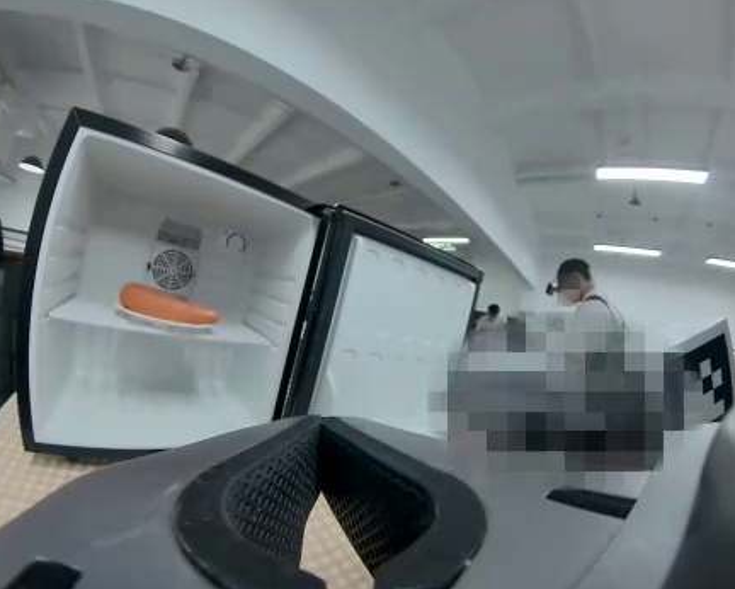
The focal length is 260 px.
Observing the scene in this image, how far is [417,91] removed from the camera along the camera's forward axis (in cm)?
179.0

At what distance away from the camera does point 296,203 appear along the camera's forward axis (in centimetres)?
39.4

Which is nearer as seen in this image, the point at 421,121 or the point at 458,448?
the point at 458,448

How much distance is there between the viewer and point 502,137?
2868mm

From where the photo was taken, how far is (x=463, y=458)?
0.071 m

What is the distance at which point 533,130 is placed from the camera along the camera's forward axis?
260.9cm

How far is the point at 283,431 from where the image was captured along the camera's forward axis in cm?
9.1

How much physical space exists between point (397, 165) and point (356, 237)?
1750 mm

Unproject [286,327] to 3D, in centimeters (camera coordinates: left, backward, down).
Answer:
(13.5, -41.9, 5.7)

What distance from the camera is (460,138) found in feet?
7.545

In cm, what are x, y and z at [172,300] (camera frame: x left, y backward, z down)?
(29.9, -32.8, 1.1)

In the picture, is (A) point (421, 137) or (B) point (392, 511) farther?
(A) point (421, 137)

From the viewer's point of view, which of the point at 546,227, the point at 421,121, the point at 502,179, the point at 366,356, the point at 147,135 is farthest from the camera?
the point at 546,227

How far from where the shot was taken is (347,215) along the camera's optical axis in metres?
0.405

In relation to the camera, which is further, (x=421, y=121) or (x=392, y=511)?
(x=421, y=121)

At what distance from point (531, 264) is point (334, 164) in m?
3.930

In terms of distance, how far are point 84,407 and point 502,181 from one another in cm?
405.2

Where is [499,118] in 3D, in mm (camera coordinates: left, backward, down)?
(-1612, -2585, -2000)

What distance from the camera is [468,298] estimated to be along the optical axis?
1.984 ft

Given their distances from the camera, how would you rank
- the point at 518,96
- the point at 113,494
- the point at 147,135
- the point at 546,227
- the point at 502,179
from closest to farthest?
the point at 113,494 → the point at 147,135 → the point at 518,96 → the point at 502,179 → the point at 546,227

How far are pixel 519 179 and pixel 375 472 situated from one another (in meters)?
4.439

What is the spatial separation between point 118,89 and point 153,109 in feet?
1.430

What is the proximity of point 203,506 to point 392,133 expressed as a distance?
78.17 inches
